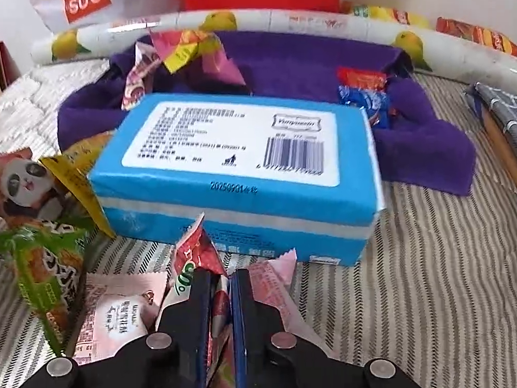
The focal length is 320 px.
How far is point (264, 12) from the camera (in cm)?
35.7
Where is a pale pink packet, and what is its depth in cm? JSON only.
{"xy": [116, 310], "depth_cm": 14.8}
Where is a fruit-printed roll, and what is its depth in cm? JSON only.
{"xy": [318, 23], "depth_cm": 34.2}
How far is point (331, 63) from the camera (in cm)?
34.1
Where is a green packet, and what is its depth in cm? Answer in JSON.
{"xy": [49, 274], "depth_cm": 14.4}
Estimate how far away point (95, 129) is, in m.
0.25
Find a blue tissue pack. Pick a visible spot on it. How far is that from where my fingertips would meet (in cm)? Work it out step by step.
Where the fingertips would meet: at (223, 284), depth ≈ 12.9 cm
Blue tissue pack: at (241, 165), depth ≈ 15.7 cm
Ahead = object depth − fingertip depth = 15.7 − 12.9 = 2.8 cm
Right of the fingertips ≈ 0.9 cm
Down from the fingertips ≈ -5.2 cm
Total distance = √(ahead² + right² + down²) = √(2.8² + 0.9² + (-5.2)²) = 6.0 cm
